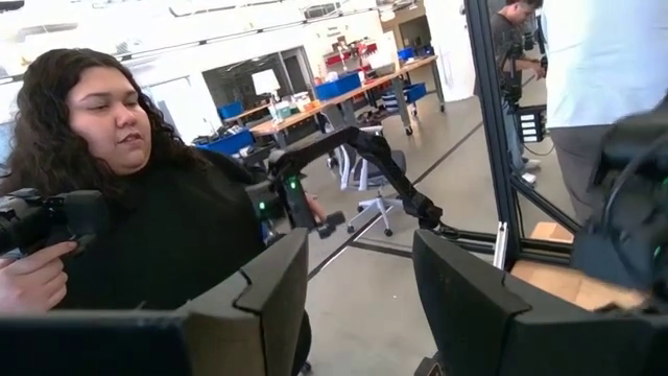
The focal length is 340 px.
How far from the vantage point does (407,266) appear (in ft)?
7.652

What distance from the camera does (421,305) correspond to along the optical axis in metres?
1.952

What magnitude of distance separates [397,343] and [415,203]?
1108 millimetres

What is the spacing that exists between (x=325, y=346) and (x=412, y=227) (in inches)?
49.48

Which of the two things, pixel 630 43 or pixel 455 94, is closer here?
pixel 630 43

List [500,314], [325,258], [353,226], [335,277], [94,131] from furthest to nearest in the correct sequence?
[353,226] → [325,258] → [335,277] → [94,131] → [500,314]

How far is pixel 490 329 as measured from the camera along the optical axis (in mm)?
65

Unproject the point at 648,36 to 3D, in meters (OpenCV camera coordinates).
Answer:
(1.029, -0.483, 1.096)

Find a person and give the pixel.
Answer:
(115, 188)

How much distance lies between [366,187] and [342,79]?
210.5 cm

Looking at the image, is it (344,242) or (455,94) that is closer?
(344,242)

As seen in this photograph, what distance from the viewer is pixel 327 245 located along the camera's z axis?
9.583ft

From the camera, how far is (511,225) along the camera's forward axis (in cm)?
83.0

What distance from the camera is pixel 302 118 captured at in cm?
367.7

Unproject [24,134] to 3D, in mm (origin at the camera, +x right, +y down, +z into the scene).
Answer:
(-436, -72, 476)

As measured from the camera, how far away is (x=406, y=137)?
16.599 feet

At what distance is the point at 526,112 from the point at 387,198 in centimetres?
141.0

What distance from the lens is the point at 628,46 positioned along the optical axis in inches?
44.57
